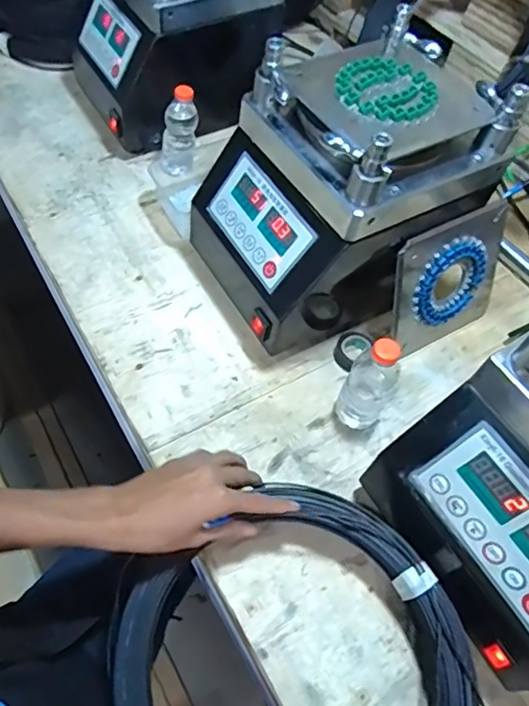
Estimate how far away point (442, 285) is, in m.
0.663
